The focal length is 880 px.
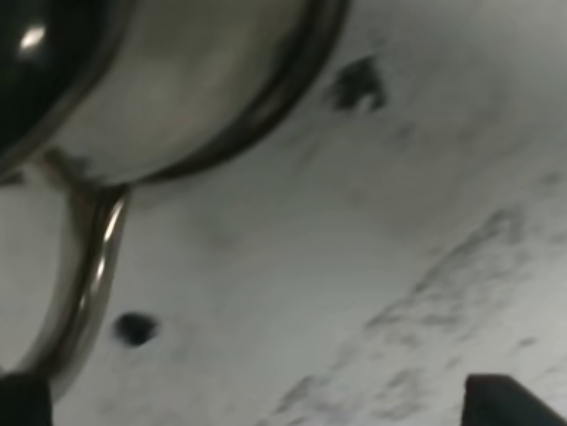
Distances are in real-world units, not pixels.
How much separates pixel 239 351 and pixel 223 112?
0.164ft

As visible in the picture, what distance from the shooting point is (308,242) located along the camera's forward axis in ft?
0.573

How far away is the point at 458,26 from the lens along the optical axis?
0.160 meters

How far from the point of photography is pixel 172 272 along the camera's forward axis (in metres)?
0.182

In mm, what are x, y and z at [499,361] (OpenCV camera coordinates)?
(41, 28, 173)

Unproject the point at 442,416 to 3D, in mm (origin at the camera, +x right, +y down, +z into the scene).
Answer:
(31, 40, 177)

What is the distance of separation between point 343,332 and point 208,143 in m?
0.046

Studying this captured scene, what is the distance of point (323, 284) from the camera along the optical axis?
17.6 cm

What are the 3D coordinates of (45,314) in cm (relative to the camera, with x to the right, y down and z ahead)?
(-5.1, 2.2, 18.9)

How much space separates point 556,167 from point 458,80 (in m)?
0.023

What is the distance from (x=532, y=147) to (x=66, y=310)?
100 millimetres

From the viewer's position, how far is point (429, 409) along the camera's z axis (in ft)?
0.581

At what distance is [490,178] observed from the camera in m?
0.165

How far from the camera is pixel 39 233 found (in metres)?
0.185

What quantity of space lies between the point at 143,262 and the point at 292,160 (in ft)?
0.127

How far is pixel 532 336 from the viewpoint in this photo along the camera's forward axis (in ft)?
0.559

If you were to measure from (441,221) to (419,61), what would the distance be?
30 millimetres

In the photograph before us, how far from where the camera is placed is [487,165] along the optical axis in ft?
0.542
